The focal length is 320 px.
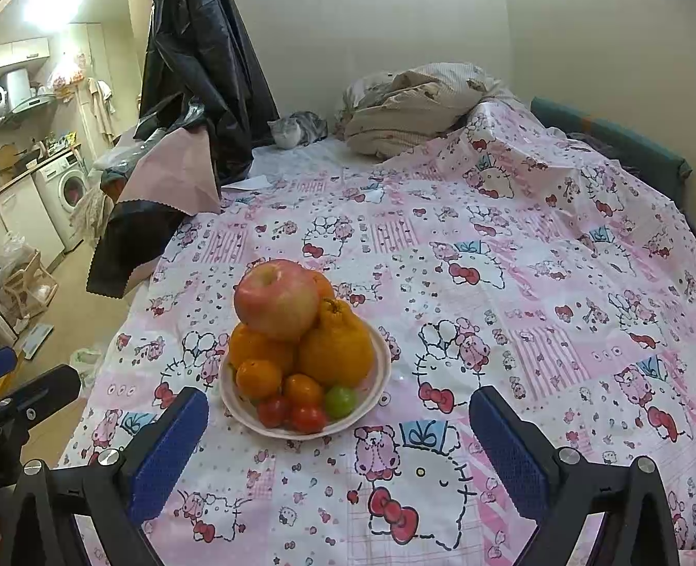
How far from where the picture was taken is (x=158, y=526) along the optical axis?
0.197m

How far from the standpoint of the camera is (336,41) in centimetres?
123.9

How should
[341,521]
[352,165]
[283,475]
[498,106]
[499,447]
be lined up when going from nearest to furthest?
[499,447]
[341,521]
[283,475]
[498,106]
[352,165]

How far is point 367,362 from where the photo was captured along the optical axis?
330 millimetres

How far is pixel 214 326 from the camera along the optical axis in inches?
16.96

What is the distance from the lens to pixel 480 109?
0.774m

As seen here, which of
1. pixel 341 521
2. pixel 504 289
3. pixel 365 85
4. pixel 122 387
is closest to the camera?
pixel 341 521

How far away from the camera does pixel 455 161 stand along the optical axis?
78.6 cm

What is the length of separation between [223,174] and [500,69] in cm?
156.8

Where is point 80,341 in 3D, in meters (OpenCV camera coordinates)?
(-1.265, 0.259, 1.093)

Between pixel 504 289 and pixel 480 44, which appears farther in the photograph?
pixel 480 44

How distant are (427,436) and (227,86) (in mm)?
983

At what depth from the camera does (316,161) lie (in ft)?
3.583

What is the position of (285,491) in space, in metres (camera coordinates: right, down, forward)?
(-0.057, 0.193, 0.246)

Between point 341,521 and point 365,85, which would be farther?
point 365,85

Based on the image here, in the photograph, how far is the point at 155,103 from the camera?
913mm

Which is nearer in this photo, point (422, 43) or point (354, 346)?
point (354, 346)

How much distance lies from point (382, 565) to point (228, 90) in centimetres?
106.3

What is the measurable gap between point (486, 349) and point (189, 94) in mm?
1163

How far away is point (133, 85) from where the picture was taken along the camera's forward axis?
90.50 inches

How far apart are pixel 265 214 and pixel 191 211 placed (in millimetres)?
171

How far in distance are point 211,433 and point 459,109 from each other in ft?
3.183

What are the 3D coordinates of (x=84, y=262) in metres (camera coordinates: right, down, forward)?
(-1.925, -0.178, 1.742)
